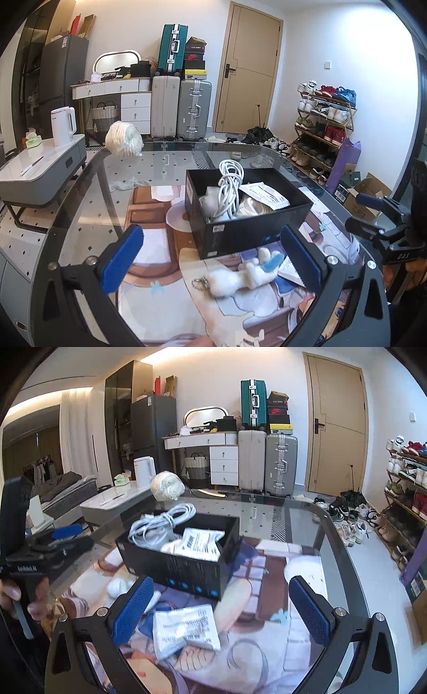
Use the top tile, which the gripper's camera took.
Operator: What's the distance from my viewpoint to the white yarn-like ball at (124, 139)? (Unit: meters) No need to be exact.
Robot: 0.39 meters
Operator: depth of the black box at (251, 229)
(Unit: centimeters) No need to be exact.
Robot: 19 centimeters
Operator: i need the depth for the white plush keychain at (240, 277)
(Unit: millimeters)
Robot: 163 millimeters
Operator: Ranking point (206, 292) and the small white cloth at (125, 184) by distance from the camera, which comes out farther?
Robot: the small white cloth at (125, 184)
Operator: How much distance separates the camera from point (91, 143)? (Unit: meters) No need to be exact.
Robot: 1.61 meters
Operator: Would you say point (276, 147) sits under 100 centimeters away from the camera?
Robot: no
